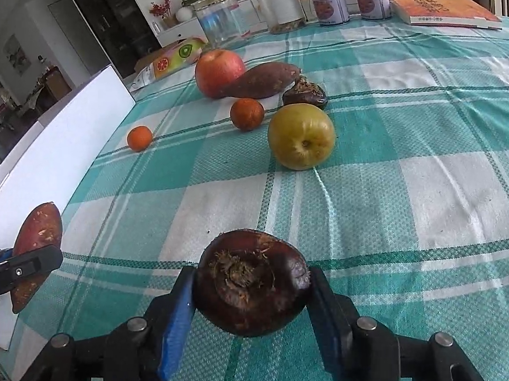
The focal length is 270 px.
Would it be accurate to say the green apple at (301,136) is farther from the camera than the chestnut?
Yes
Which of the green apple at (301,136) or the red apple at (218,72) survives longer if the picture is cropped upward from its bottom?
The red apple
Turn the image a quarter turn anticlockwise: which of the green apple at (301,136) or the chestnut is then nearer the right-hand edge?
The chestnut
